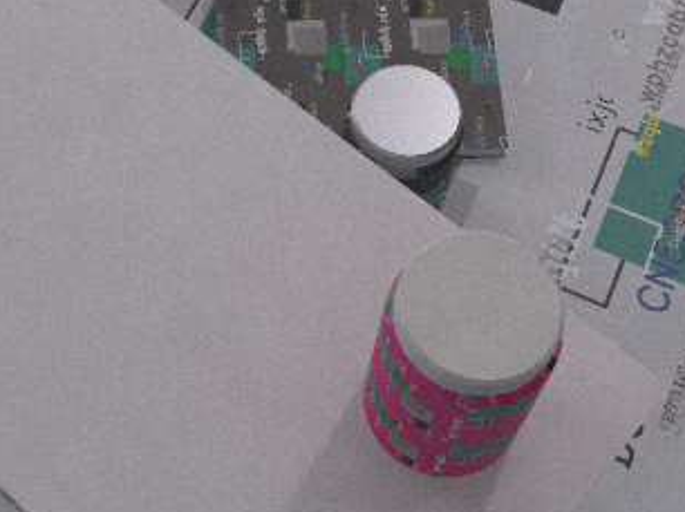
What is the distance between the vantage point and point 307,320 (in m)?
0.72

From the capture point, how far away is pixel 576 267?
1.00 metres

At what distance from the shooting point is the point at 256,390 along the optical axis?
70.3 cm

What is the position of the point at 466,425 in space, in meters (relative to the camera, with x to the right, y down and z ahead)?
(0.052, 0.072, 0.620)

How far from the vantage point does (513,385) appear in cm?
59.2

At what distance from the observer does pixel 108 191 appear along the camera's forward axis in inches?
29.27

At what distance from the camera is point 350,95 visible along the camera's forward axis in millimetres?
1028

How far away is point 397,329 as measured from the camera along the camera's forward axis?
60.0cm

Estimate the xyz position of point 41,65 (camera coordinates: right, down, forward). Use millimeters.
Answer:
(-165, -104, 774)

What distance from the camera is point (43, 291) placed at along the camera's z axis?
2.349 ft

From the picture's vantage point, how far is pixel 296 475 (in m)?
0.69
